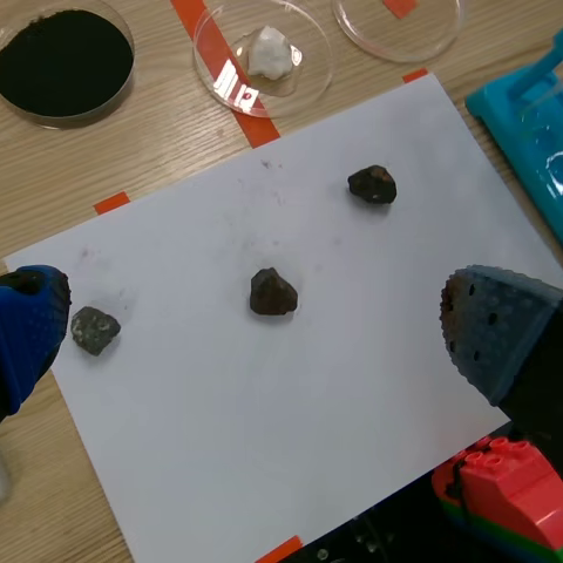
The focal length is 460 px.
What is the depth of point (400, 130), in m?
0.29
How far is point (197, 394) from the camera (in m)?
0.25
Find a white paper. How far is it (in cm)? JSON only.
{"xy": [241, 433], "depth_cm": 24.4}
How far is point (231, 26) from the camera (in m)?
0.30
